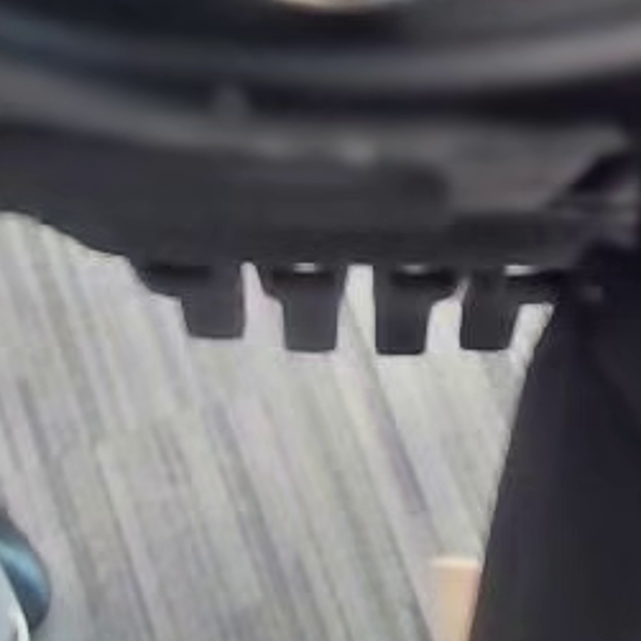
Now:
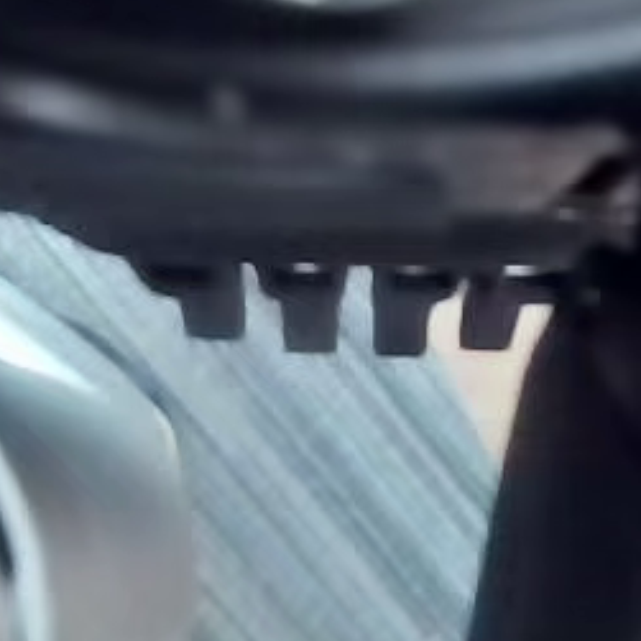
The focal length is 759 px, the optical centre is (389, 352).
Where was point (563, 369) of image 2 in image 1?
on the gripper
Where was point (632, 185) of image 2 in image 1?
on the gripper
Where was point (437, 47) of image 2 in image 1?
moved
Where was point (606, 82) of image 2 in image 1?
on the gripper
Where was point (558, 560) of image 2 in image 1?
on the gripper
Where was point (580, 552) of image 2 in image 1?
on the gripper
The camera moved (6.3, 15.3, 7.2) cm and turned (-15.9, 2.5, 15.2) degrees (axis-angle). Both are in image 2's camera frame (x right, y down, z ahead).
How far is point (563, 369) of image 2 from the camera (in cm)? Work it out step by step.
In image 1: it moves with the camera, so can't triangulate
Estimated depth ≈ 6.1 cm
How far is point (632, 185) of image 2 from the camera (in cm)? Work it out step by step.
In image 1: it moves with the camera, so can't triangulate
Estimated depth ≈ 5.8 cm
